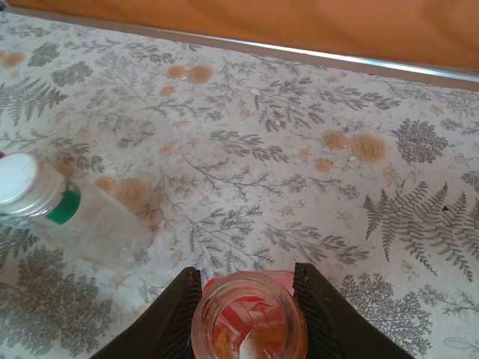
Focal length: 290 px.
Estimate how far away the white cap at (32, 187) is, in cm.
19.3
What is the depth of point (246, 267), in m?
0.300
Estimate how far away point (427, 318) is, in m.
0.258
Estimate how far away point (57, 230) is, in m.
0.223
